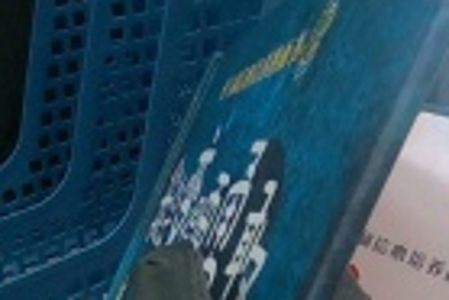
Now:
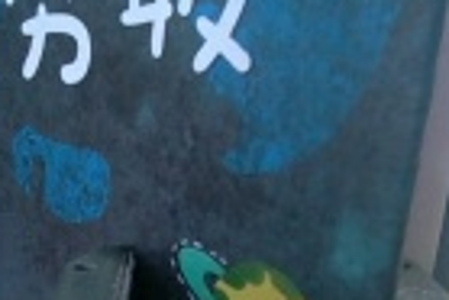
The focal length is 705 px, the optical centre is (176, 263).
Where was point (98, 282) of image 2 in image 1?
on the gripper
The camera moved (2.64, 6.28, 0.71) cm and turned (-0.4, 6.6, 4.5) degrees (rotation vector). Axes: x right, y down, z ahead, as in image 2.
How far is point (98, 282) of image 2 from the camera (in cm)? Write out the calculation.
In image 1: it moves with the camera, so can't triangulate
Estimated depth ≈ 8.6 cm
